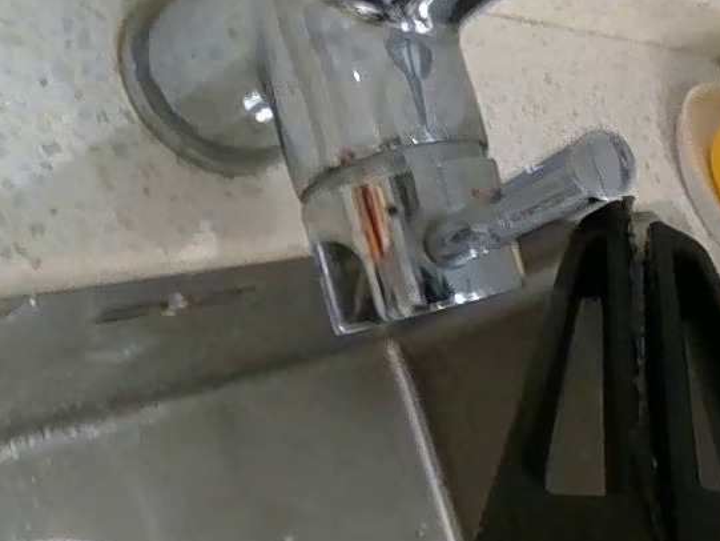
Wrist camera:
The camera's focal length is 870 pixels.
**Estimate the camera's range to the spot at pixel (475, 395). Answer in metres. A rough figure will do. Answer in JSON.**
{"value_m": 0.53}

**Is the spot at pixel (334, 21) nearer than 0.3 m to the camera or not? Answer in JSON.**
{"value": true}

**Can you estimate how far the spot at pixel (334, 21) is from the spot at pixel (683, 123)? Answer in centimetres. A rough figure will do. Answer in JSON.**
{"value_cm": 31}

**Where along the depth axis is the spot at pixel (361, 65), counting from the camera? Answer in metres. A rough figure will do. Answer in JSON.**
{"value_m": 0.20}

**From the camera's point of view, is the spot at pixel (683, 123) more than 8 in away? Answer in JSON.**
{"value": true}

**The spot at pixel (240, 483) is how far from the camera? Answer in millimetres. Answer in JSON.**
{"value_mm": 495}

